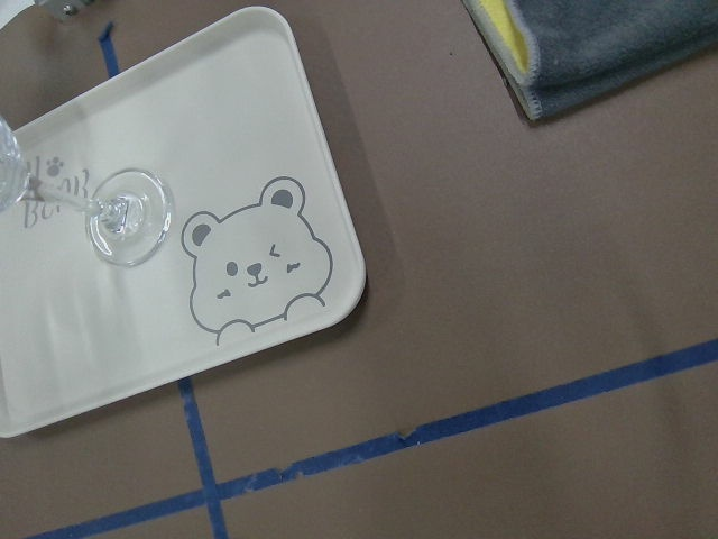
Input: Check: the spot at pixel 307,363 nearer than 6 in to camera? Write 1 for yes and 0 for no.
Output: 0
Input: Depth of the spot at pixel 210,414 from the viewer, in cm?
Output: Roughly 33.1 cm.
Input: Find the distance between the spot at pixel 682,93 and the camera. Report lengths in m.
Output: 0.275 m from the camera.
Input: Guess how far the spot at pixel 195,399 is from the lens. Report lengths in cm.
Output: Looks like 33.5 cm.
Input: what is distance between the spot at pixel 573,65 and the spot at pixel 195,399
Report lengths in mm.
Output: About 297 mm apart.
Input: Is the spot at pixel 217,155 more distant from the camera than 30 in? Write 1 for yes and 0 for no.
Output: 0
